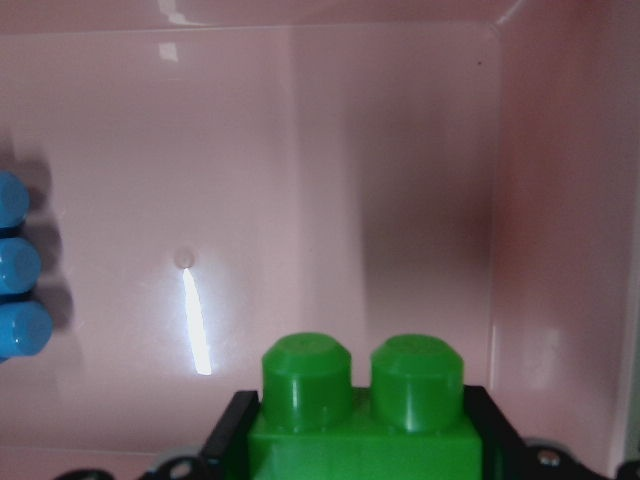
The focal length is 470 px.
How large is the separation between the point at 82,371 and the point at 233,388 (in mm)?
82

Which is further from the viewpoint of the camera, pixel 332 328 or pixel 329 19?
pixel 332 328

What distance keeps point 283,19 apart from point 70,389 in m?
0.219

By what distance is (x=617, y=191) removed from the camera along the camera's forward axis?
138 mm

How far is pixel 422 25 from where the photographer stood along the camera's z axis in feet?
0.683

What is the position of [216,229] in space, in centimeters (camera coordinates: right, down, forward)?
(-5.2, -0.5, 22.9)

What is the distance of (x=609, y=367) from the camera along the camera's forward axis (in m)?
0.144

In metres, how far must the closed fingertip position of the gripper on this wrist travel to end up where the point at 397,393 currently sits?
0.044

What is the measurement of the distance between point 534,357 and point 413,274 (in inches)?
2.50

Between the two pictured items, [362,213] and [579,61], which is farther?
[362,213]

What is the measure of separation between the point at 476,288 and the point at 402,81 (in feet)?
0.341

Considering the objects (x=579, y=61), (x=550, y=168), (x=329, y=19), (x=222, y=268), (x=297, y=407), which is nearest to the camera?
(x=297, y=407)

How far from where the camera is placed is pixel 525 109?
19.6 centimetres

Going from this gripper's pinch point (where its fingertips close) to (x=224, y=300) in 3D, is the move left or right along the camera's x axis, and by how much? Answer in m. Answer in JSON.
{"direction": "left", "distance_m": 0.061}

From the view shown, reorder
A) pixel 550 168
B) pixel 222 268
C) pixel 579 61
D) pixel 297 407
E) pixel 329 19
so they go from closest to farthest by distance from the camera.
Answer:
pixel 297 407 → pixel 579 61 → pixel 550 168 → pixel 329 19 → pixel 222 268

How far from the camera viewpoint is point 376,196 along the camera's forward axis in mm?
221

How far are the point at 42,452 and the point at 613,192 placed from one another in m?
0.301

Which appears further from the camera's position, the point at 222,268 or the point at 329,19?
the point at 222,268

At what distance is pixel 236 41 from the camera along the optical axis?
0.705 ft

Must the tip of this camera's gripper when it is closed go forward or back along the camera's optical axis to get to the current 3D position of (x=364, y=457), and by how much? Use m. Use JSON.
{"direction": "back", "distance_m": 0.041}

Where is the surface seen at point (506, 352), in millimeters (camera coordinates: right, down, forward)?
(88, 54, 223)

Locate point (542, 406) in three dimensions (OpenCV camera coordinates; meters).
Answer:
(0.089, 0.068, 0.188)

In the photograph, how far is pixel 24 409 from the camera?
0.254m

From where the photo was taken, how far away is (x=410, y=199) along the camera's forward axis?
22.1cm

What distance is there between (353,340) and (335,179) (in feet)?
0.264

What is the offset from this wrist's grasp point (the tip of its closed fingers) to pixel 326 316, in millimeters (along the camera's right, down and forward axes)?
(-10, -20, 71)

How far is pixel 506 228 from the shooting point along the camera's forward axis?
0.706 ft
